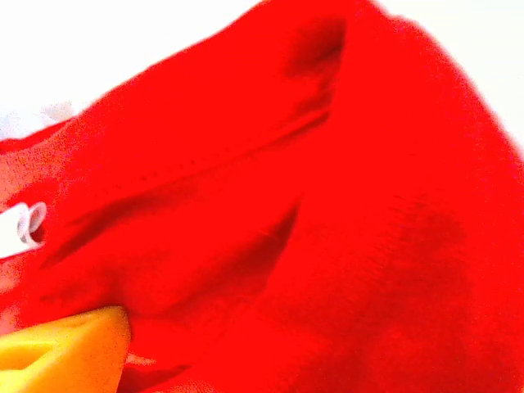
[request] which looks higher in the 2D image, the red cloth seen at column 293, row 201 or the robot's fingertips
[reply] the red cloth seen at column 293, row 201
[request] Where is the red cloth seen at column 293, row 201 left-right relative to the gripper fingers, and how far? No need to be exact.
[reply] 7mm to the right
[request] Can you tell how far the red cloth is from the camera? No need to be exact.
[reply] 80mm
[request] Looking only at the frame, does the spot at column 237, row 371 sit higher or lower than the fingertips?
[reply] lower
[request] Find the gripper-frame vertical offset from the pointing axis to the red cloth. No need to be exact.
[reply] 37mm up
